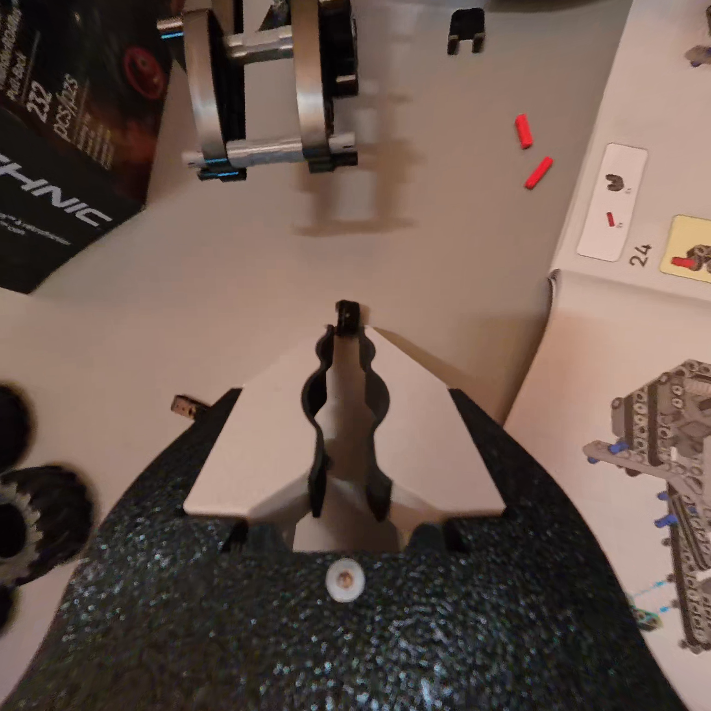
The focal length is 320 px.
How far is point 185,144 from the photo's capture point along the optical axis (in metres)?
0.182

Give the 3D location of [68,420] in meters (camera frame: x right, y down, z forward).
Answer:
(-0.165, 0.037, 0.176)

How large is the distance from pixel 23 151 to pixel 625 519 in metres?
0.292

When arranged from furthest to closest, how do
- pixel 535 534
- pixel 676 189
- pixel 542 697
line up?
pixel 676 189
pixel 535 534
pixel 542 697

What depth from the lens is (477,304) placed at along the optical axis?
0.506 feet

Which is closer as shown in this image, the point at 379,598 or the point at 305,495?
the point at 379,598

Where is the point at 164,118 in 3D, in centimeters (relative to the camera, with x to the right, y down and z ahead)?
(-11.2, -13.8, 18.5)

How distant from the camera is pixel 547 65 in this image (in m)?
0.160

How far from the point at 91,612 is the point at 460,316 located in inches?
6.01

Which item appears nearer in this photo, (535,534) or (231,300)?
(535,534)

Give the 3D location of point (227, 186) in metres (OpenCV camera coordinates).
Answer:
(-0.071, -0.094, 0.177)

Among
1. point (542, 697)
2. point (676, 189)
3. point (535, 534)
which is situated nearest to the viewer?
point (542, 697)

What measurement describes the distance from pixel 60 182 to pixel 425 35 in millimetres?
195

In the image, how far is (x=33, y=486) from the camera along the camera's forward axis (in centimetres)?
15.1

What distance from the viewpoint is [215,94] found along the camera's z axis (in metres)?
0.093

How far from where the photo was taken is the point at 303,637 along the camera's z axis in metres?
0.043

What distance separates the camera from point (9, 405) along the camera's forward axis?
17.2 cm

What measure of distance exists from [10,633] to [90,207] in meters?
0.239

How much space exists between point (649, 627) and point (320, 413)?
0.539 feet

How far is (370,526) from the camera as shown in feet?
0.495

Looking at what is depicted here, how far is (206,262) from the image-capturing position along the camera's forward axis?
0.174m

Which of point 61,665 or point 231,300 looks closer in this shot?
point 61,665

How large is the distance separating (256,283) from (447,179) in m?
0.111
